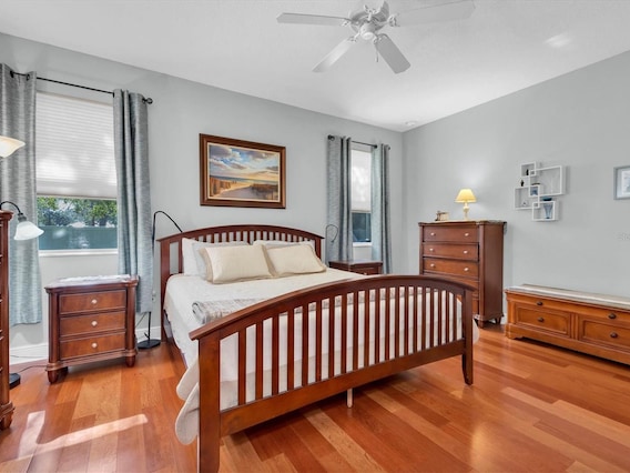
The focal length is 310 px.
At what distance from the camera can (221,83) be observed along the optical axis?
3.43 meters

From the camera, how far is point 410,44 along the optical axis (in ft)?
9.04

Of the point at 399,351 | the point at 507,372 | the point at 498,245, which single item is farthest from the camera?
the point at 498,245

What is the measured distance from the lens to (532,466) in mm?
1503

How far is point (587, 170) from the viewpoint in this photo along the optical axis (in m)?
3.26

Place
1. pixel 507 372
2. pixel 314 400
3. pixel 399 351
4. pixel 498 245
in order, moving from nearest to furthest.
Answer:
pixel 314 400 < pixel 399 351 < pixel 507 372 < pixel 498 245

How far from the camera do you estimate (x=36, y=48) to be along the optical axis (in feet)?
8.57

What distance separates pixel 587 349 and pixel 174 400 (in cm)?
339

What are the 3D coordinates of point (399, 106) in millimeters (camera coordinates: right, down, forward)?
(1088, -1685, 4111)

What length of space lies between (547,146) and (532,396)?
8.90 feet

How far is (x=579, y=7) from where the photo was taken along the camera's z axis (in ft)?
7.66

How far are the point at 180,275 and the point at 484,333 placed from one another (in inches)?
130

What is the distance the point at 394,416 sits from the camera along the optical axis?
187cm

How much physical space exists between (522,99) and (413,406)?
11.9ft

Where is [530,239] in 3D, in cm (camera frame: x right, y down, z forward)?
(246, 3, 369)

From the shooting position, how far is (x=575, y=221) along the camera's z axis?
334 cm

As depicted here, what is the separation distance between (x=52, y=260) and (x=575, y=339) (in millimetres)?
4732

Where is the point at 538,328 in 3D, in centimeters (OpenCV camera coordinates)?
(218, 89, 316)

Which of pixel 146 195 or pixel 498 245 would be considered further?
pixel 498 245

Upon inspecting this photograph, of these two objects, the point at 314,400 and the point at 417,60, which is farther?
the point at 417,60

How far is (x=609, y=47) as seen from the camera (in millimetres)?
2899

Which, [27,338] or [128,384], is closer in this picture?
[128,384]

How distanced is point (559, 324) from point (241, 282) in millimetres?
2968
